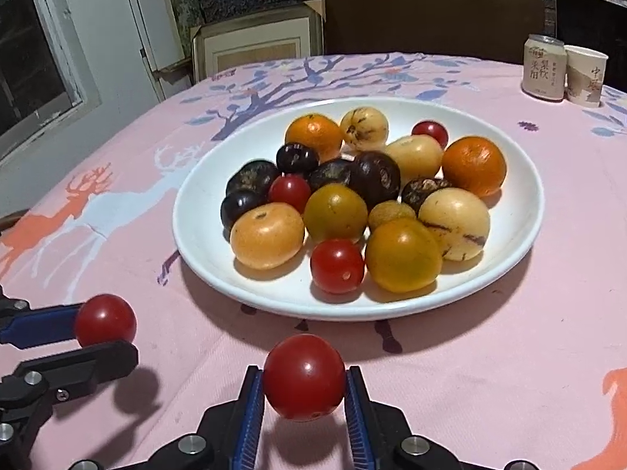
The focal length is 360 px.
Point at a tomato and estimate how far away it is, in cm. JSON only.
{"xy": [304, 372], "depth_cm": 11.3}
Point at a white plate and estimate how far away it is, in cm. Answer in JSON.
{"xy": [251, 141], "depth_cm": 30.7}
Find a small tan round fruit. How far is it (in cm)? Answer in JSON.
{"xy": [454, 215], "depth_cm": 17.2}
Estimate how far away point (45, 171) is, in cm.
104.0
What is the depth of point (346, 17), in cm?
108.7
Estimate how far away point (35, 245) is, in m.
0.308
